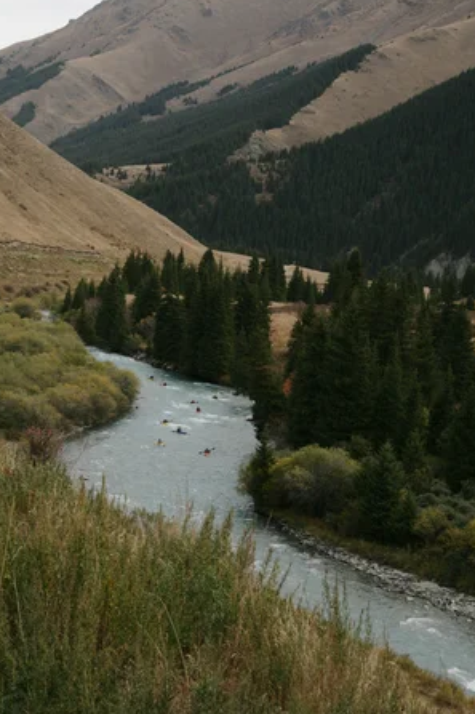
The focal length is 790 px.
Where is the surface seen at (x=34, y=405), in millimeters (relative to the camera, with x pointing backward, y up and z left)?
(-46974, -2905, 12100)

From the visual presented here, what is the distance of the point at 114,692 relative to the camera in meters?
5.60

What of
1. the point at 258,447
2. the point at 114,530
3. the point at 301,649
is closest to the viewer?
the point at 301,649

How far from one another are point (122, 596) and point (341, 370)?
4261cm

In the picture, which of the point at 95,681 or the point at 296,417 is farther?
the point at 296,417

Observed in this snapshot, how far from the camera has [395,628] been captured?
2796 cm

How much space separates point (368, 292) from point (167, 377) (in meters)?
20.6

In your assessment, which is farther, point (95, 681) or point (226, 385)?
point (226, 385)

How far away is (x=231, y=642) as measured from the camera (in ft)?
21.8

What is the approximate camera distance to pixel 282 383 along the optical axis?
5896 centimetres

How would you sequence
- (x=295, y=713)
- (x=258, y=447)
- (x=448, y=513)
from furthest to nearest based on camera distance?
1. (x=258, y=447)
2. (x=448, y=513)
3. (x=295, y=713)

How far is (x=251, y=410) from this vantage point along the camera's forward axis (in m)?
60.1

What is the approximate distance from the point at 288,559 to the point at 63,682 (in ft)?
92.1

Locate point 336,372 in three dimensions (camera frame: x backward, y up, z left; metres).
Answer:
(-48.73, -0.94, -6.12)

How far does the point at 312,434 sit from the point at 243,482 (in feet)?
28.6

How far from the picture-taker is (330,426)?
4795 cm

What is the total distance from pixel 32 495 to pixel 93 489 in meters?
0.82

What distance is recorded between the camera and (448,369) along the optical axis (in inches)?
2178

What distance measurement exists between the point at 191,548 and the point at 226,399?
59.5 meters

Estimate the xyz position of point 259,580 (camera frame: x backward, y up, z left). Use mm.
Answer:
(-7910, -2205, -221)

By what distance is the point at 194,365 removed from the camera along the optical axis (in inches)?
3043

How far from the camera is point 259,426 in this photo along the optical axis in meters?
55.0
